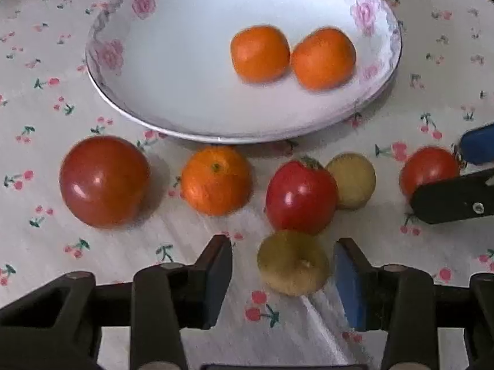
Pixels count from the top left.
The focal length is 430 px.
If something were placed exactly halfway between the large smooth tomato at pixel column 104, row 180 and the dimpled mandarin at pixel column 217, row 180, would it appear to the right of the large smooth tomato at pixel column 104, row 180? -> Yes
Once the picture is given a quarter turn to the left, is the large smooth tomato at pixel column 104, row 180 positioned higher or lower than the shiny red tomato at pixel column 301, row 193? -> Lower
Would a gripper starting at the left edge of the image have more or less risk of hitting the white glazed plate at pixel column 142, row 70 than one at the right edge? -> More
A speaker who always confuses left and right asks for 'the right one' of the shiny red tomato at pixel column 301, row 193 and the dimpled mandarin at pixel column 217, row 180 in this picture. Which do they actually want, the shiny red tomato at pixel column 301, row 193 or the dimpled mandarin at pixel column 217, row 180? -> The dimpled mandarin
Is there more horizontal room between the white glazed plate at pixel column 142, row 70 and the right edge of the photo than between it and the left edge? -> Yes
